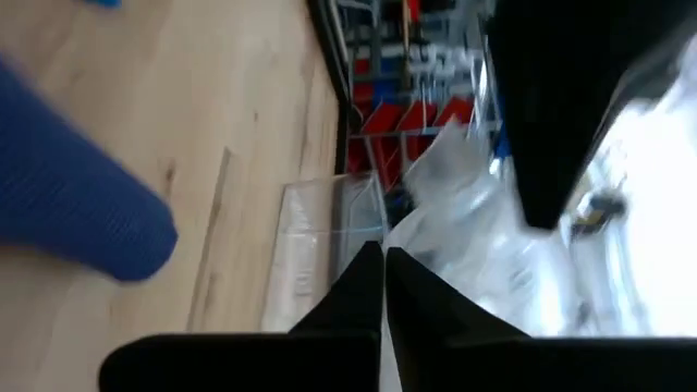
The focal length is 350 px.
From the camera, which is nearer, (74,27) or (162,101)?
(74,27)

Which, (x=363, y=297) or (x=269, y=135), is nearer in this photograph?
(x=363, y=297)

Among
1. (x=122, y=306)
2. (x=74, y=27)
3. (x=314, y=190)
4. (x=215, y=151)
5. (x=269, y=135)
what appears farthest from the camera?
(x=314, y=190)

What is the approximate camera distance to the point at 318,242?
55.0cm

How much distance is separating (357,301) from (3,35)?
16.8cm

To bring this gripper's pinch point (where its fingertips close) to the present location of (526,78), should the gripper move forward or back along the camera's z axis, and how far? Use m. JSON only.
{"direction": "forward", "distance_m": 0.019}

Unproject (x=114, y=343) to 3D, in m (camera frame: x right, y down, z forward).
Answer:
(-0.120, 0.075, 0.178)

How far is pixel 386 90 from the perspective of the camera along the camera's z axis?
334.4cm

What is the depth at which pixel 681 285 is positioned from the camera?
2.71 meters

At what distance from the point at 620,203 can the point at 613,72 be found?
3937 mm

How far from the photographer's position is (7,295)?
5.17 inches

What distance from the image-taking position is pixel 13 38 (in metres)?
0.14

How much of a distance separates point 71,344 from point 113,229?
0.06 m

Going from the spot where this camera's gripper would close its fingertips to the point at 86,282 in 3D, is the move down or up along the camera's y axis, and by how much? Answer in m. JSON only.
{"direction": "down", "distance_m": 0.022}

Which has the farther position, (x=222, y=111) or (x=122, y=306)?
(x=222, y=111)

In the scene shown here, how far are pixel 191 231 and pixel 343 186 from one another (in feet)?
0.65

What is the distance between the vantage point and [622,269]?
308.5 centimetres

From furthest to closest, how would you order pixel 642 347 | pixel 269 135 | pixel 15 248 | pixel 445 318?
pixel 269 135 → pixel 15 248 → pixel 445 318 → pixel 642 347

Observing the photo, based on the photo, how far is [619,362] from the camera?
0.04 metres

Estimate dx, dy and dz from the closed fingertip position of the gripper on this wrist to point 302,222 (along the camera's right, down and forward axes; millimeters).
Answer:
(-74, 15, 356)

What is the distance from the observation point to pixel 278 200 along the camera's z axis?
396 mm

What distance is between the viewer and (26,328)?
0.14 metres

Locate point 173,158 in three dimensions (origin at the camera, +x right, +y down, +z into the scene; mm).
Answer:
(-114, -25, 225)

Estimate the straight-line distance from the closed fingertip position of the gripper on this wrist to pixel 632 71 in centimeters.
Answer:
9.7

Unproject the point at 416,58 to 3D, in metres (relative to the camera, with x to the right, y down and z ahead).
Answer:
(0.633, -1.333, 3.381)

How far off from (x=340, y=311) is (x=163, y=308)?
0.19 m

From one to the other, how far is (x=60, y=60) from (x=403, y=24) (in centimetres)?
390.0
